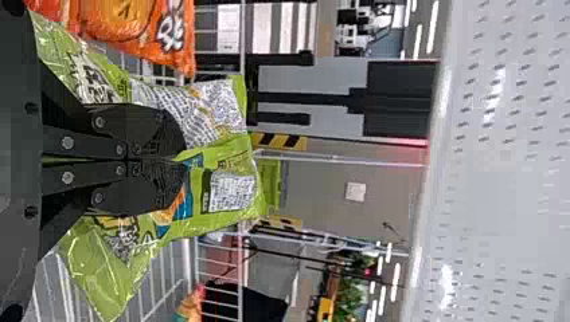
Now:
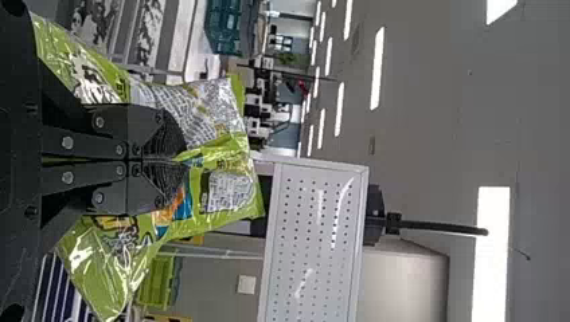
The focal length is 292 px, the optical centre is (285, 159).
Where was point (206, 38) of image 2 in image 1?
out of view
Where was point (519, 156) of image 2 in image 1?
out of view
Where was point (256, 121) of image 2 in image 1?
[352, 28]
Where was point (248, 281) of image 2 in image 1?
[356, 188]
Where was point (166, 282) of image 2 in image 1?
[275, 185]
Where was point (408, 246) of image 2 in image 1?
hidden
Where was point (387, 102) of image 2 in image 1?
out of view
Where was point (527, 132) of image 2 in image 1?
out of view
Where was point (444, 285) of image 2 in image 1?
out of view
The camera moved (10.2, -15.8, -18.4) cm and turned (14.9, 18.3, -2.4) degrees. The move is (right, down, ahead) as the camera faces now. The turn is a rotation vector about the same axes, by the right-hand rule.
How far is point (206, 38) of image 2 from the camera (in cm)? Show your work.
Same point in image 1: out of view, so can't triangulate
Estimated depth ≈ 171.5 cm
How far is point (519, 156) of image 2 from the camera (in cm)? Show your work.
Same point in image 1: out of view, so can't triangulate
Estimated depth ≈ 172.3 cm
